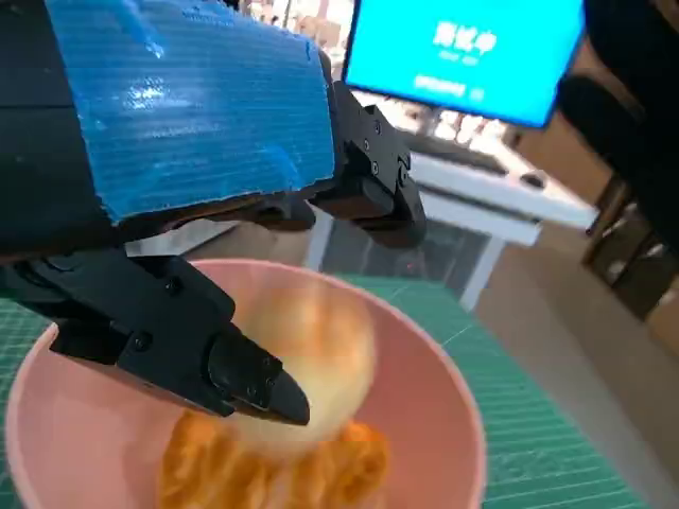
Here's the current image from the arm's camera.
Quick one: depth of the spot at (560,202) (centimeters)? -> Roughly 102.7 cm.
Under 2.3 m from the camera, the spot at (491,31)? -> Yes.
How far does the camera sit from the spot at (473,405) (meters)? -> Roughly 0.206 m.
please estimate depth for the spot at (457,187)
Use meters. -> Roughly 1.045 m.
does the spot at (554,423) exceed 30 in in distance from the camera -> No.
